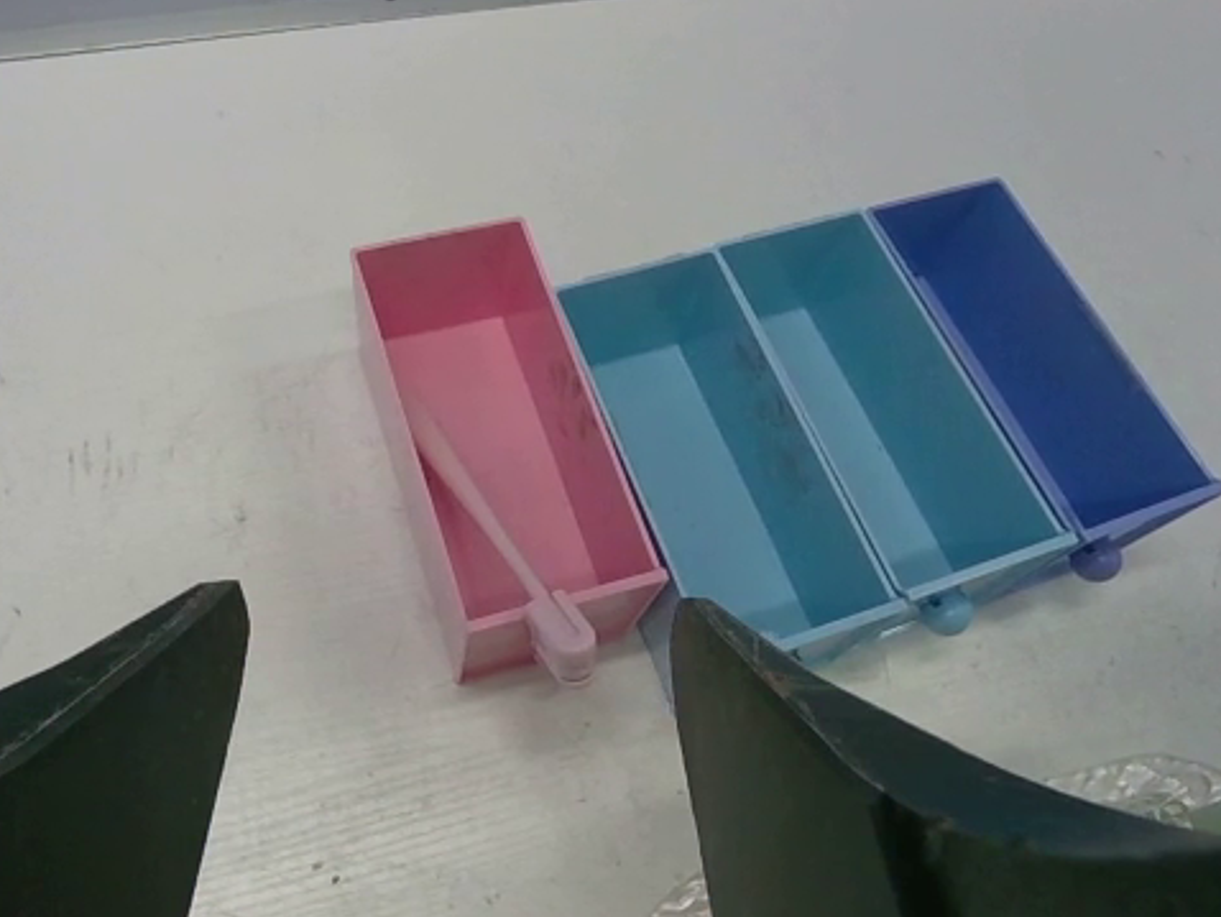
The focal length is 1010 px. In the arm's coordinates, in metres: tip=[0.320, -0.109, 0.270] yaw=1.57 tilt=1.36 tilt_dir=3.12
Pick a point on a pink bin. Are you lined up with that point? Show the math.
Pink bin: at (461, 328)
Where the gripper would land if lowered vertically: (414, 852)
Error right in the picture: about 0.011 m
Error up in the picture: about 0.229 m
Picture right, in the arm's axes = (cos(yaw), sin(yaw)) = (cos(1.57), sin(1.57)) = (0.001, 1.000)
Picture up, in the arm's axes = (-sin(yaw), cos(yaw)) = (-1.000, 0.001)
Move = error right * picture right + error up * picture up = 0.011 * (0.001, 1.000) + 0.229 * (-1.000, 0.001) = (-0.229, 0.011) m
Target = tip + move = (0.320, -0.109) + (-0.229, 0.011) = (0.091, -0.098) m
Length of the move = sqrt((-0.229)^2 + 0.011^2) = 0.229 m
Lined up (within 0.02 m)? 0.229 >= 0.02, so no
